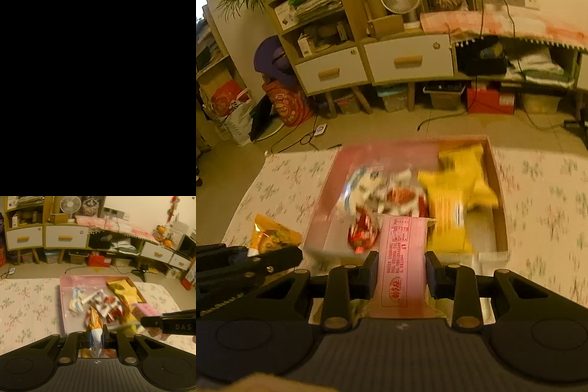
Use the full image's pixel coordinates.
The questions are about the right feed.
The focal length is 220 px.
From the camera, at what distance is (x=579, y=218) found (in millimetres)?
244

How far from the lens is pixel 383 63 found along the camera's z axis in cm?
87.5

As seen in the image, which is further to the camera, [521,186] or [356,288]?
[521,186]

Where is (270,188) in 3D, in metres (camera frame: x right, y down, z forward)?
(-0.273, -0.020, 0.455)

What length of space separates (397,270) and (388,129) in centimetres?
98.3

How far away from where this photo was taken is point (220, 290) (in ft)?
0.29

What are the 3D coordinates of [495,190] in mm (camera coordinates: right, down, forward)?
(137, -9, 276)

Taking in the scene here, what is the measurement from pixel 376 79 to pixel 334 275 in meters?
1.05

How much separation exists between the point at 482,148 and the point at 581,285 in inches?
9.85

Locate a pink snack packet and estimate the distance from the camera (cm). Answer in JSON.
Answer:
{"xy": [403, 258], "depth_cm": 13.1}

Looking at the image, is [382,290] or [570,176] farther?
[570,176]

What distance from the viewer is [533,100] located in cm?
83.0

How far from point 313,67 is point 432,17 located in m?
0.61

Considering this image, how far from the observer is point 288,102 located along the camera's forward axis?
1.20 m

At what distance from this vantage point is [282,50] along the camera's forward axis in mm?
921

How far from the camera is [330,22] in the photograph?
85.3cm

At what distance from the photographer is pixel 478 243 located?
268 millimetres

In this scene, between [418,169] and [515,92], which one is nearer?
[418,169]
